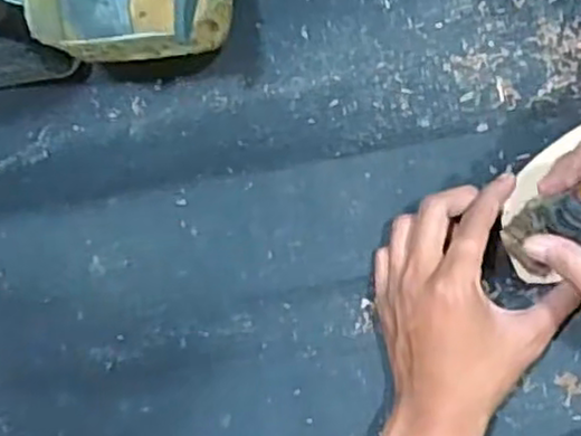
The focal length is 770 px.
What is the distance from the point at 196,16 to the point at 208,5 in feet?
0.037

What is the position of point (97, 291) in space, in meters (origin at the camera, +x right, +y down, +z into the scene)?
(-0.132, 0.051, 0.558)

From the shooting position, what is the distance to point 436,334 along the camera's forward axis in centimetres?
43.4

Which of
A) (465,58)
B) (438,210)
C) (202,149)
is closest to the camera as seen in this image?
(438,210)

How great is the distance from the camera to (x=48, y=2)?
1.681ft

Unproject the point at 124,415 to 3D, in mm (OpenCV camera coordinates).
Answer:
(-111, 135, 548)

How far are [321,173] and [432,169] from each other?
0.075 m

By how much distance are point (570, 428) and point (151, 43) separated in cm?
35.6

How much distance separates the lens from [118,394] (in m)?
0.552

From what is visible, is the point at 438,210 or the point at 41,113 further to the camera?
the point at 41,113

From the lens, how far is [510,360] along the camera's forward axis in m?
0.434

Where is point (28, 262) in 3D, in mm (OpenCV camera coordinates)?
(-183, 31, 577)

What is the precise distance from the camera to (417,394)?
1.460ft

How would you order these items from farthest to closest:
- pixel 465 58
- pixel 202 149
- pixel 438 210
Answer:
pixel 202 149 > pixel 465 58 > pixel 438 210

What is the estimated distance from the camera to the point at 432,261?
17.45 inches

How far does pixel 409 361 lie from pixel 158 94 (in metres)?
0.278

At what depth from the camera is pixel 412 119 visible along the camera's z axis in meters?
0.517

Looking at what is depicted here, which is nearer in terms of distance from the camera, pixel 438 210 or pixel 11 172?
pixel 438 210

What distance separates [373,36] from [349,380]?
0.237 meters

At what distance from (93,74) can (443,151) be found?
270 millimetres

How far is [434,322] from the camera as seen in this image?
43.3 cm

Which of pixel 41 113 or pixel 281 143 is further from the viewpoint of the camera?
pixel 41 113

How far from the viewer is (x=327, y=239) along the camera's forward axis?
0.515 m
